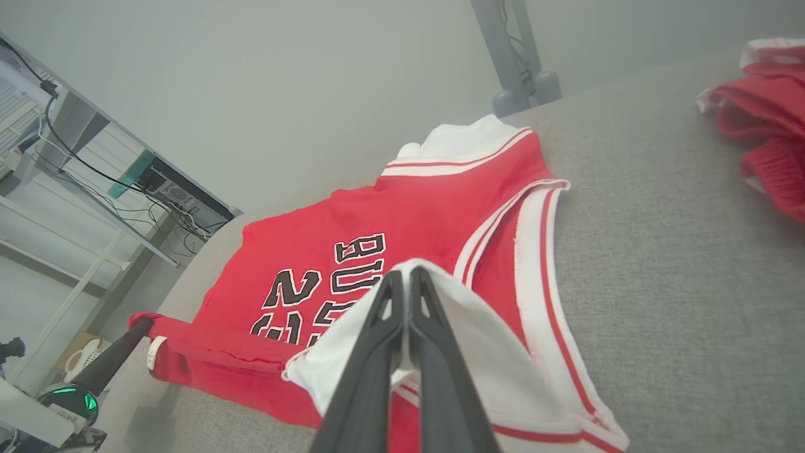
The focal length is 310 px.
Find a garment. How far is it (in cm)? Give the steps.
Pixel: (454, 186)
Edge pixels: (201, 389), (529, 130)
Size in pixels = sqrt((529 - 201)**2 + (389 - 130)**2) = 418 px
Physical size ~ 36.8 cm
Depth = focal length * physical size / size in pixels = 310 * 36.8 / 418 = 27.3 cm
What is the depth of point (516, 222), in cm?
20.2
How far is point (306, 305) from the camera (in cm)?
26.8
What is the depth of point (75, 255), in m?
1.701
